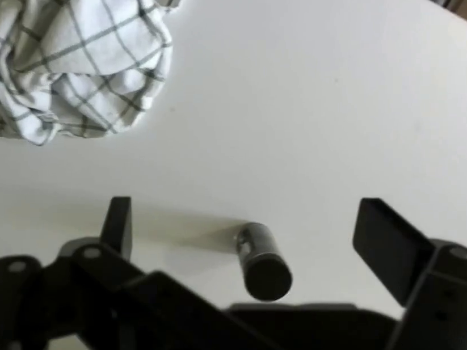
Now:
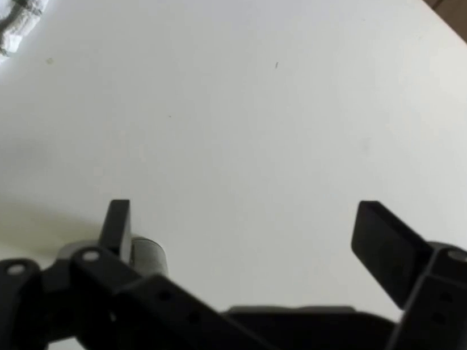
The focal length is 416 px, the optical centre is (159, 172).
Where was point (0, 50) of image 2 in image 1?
[141, 109]
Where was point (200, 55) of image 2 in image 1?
[279, 85]
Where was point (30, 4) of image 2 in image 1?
[156, 75]
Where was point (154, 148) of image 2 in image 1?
[254, 157]
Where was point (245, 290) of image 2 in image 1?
[340, 252]
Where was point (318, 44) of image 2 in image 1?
[368, 59]
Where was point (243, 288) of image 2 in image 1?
[338, 251]
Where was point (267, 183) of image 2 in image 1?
[345, 168]
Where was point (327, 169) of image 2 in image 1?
[392, 150]
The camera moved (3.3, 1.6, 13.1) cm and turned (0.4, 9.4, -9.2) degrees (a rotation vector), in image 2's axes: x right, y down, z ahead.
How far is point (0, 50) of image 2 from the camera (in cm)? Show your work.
Same point in image 1: (141, 109)
Lens distortion: small
Corrected for the turn = (141, 109) rotated by (-0.4, -9.4, 9.2) degrees = (82, 103)
Parallax in x = 82 − 0 = 82 px
Pixels from centre = 82 − 159 = -77 px
Depth = (focal length × move right − pixels from centre × move ahead) / parallax = (416 × 3.3 − (-77) × 13.1) / 82 = (1372.8 − (-1008.7)) / 82 = 2381.5 / 82 = 29.0 cm
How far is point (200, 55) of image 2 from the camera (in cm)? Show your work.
Same point in image 1: (279, 85)
Lens distortion: small
Corrected for the turn = (279, 85) rotated by (-0.4, -9.4, 9.2) degrees = (219, 105)
Parallax in y = 105 − 55 = 50 px
Pixels from centre = 105 − 172 = -67 px
Depth = (focal length × move down − pixels from centre × move ahead) / parallax = (416 × 1.6 − (-67) × 13.1) / 50 = (665.6 − (-877.7)) / 50 = 1543.3 / 50 = 30.9 cm
